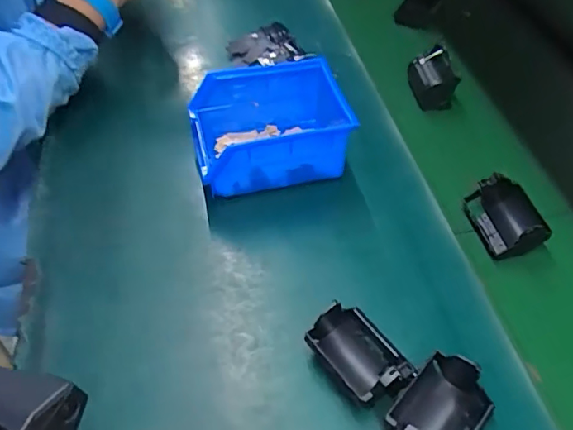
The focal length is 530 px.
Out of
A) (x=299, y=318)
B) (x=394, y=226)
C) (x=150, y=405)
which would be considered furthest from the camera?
(x=394, y=226)

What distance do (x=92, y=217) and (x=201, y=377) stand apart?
19.9cm

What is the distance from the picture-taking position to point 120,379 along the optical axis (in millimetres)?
380

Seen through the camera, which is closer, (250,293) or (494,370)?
(494,370)

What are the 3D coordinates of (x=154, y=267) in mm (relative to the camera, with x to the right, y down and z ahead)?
(-111, 44, 453)

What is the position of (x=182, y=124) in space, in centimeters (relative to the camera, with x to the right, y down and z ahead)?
(-11.8, -10.3, 61.1)

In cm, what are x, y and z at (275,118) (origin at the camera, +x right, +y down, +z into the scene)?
(-1.1, -10.0, 55.0)

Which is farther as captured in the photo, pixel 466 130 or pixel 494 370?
pixel 466 130

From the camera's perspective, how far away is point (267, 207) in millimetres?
485

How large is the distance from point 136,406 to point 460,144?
0.424m

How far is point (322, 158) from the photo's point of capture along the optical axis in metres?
0.478

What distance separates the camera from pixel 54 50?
0.528 meters

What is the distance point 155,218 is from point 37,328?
0.442ft

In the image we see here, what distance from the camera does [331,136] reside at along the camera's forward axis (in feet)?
1.502

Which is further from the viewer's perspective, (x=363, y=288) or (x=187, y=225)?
(x=187, y=225)

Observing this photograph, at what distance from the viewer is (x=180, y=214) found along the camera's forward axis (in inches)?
19.43

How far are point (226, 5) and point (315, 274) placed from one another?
505 mm

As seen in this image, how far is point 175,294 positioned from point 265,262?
7.7 centimetres

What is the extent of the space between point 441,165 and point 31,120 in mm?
423

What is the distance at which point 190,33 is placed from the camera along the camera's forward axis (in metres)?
0.818

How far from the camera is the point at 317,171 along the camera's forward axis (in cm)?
49.3

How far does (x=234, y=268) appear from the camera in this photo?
442 mm

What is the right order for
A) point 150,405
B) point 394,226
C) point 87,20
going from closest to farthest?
point 150,405
point 394,226
point 87,20
